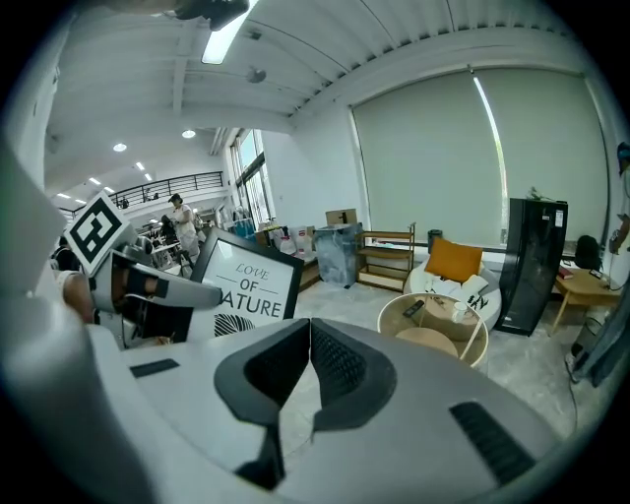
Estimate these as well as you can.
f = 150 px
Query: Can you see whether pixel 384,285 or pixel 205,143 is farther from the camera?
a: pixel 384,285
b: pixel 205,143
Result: b: pixel 205,143
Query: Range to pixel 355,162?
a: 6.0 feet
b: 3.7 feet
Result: a: 6.0 feet
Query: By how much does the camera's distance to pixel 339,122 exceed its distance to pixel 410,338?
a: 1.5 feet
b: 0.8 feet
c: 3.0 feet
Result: c: 3.0 feet
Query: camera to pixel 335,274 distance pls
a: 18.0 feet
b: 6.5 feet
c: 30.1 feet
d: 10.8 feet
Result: b: 6.5 feet
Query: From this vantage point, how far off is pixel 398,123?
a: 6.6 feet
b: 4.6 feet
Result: b: 4.6 feet
